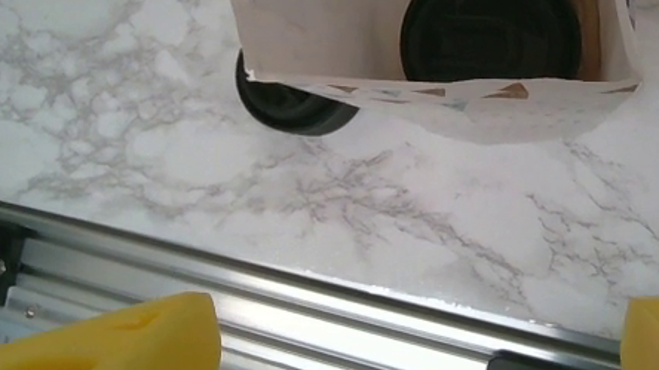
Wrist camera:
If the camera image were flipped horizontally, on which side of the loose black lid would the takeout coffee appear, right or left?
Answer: left
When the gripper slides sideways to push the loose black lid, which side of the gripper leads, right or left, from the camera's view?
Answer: left
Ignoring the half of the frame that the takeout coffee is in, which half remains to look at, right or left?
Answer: left
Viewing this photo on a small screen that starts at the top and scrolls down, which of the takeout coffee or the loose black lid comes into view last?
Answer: the loose black lid
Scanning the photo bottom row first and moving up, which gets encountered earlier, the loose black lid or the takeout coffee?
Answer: the loose black lid
